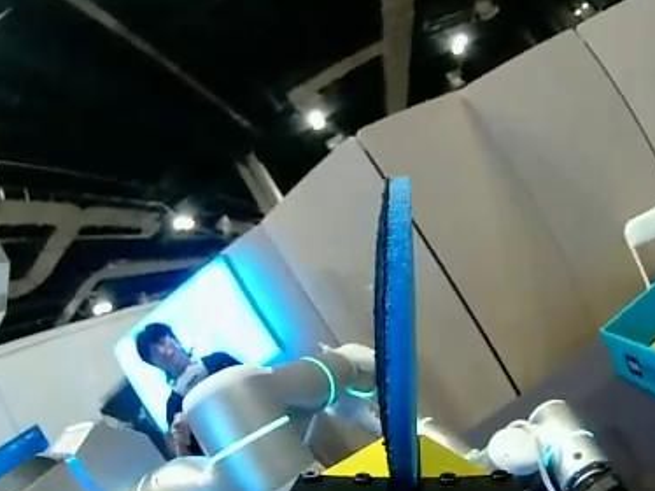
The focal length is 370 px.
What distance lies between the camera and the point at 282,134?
5131 mm

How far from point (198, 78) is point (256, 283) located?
9.142 feet

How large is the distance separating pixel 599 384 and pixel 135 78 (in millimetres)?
4198

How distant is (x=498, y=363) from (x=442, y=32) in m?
4.546

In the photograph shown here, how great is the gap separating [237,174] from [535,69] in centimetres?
435.5

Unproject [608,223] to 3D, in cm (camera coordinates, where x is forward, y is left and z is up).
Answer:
(159.0, -150.7, 17.9)

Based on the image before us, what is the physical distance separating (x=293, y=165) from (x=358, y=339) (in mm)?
3847

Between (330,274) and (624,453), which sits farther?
(330,274)

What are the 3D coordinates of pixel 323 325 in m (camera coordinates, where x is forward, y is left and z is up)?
(2.152, 0.031, -0.467)

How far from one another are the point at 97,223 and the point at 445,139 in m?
4.376

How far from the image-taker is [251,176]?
5.178 m

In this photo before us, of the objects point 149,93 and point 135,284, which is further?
point 135,284

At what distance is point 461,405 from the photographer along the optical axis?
5.802ft

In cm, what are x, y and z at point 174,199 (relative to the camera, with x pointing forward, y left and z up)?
(501.9, 223.8, 72.0)

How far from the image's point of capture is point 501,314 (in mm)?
1649

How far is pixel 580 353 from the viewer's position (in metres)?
0.859

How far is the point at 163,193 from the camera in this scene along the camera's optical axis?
188.69 inches

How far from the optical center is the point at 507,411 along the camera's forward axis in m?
0.868

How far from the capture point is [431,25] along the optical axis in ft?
13.820

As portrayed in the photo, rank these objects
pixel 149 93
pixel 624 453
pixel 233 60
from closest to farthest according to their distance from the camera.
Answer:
pixel 624 453 → pixel 149 93 → pixel 233 60

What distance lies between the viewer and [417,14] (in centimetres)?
413.8

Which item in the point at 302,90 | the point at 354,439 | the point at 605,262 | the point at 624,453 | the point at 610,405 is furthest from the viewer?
the point at 302,90
